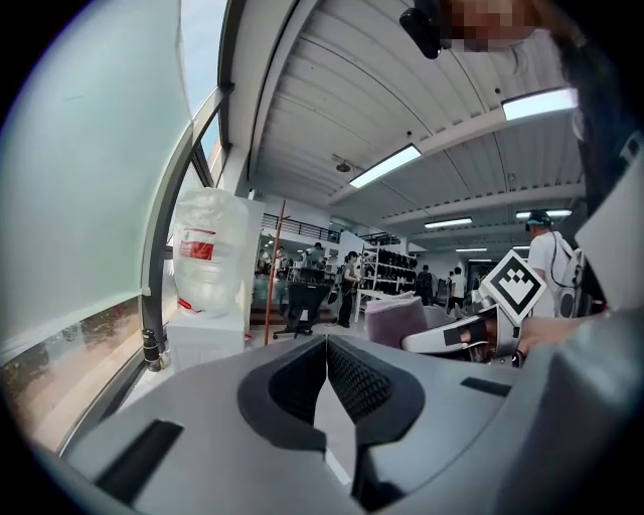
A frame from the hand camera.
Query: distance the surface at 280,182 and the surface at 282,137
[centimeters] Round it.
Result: Around 129 centimeters
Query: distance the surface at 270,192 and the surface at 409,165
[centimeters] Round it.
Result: Around 272 centimeters
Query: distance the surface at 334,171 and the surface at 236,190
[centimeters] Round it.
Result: Around 172 centimeters
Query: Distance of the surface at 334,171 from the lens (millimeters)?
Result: Around 2570 millimeters
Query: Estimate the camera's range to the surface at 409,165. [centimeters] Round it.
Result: Around 201 centimeters
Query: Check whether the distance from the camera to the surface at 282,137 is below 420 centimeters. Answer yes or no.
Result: Yes
